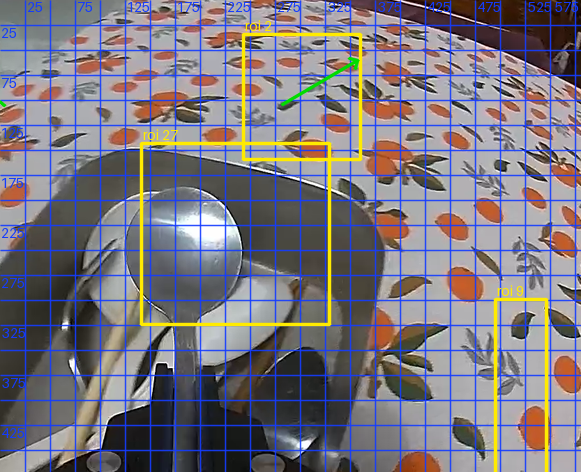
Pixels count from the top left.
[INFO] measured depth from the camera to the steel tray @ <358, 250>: 6.3 in
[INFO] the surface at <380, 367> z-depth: 6.9 in
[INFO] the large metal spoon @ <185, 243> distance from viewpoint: 5.7 in
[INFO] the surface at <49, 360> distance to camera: 6.0 in
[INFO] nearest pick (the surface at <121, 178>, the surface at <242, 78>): the surface at <121, 178>
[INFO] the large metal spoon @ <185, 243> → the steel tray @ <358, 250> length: 2.5 in
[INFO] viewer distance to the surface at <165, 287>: 5.5 in
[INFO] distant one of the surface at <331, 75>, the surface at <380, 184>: the surface at <331, 75>
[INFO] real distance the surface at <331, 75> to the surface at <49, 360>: 12.0 in
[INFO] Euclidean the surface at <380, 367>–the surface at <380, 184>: 4.6 in
